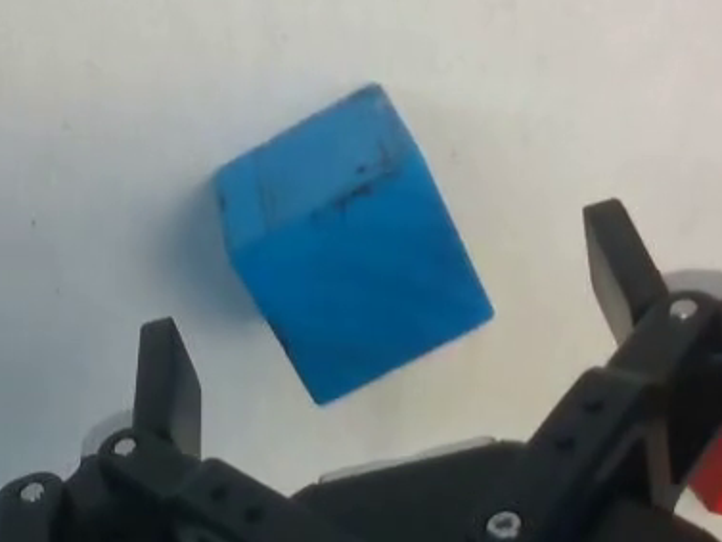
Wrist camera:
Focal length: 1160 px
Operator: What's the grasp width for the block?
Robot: 4.6 cm
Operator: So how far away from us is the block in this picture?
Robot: 25.2 cm
